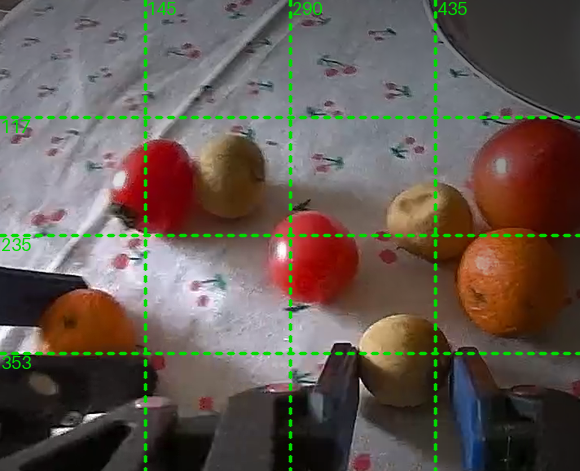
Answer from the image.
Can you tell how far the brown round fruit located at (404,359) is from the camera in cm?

13.7 cm

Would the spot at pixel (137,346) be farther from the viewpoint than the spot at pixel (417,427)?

yep

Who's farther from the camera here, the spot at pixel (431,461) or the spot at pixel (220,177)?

the spot at pixel (220,177)

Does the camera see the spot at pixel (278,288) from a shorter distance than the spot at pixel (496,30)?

yep

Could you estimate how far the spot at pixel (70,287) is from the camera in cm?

18.8 cm

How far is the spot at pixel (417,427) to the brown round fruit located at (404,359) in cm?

3.8 cm

